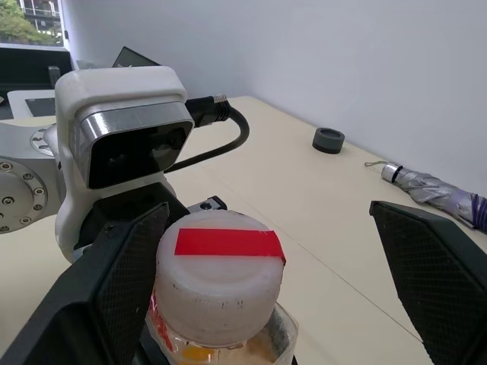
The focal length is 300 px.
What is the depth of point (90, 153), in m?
0.105
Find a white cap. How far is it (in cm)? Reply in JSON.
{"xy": [215, 299], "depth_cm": 8.0}
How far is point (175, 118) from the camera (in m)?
0.117
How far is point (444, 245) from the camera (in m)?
0.068
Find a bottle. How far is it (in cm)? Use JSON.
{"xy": [215, 315], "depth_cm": 8.1}
